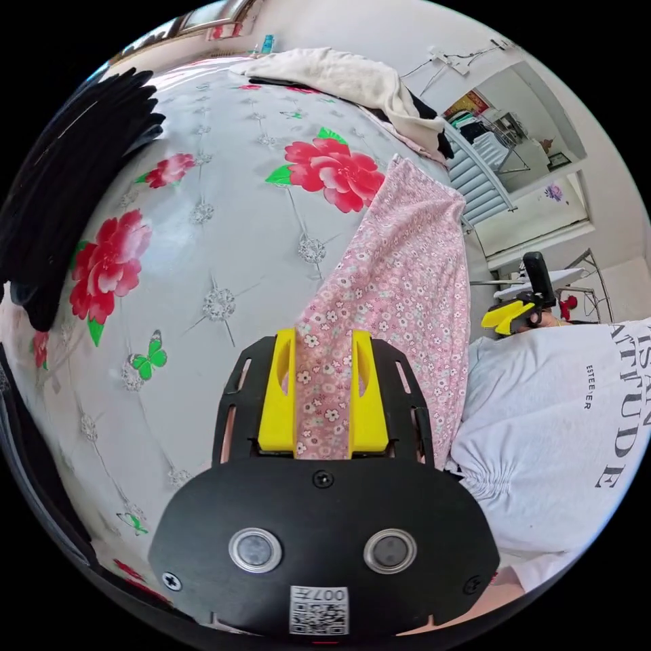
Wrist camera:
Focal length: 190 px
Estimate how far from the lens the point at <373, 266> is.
Estimated at 24.0 centimetres.
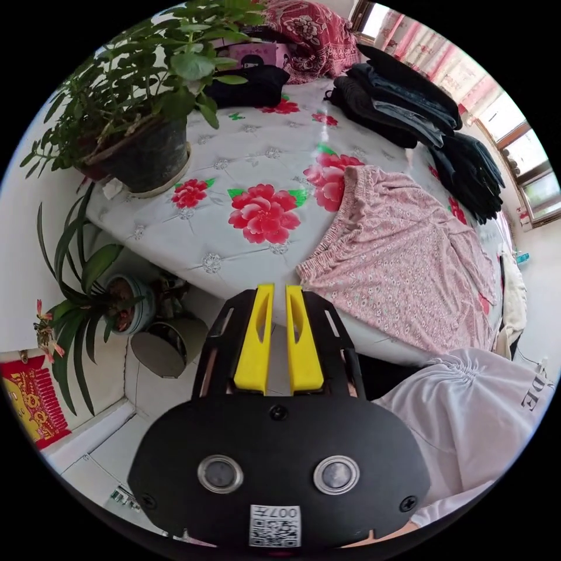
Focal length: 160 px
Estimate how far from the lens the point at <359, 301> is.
Estimated at 29.4 centimetres.
